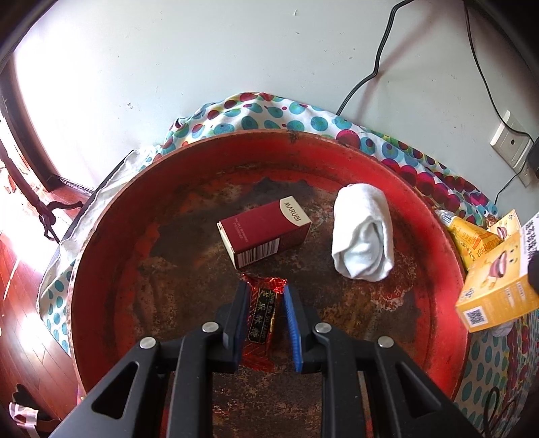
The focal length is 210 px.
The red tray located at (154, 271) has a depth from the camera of 14.9 centimetres.
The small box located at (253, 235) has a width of 3.7 centimetres.
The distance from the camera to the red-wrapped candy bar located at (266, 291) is 13.2 centimetres.
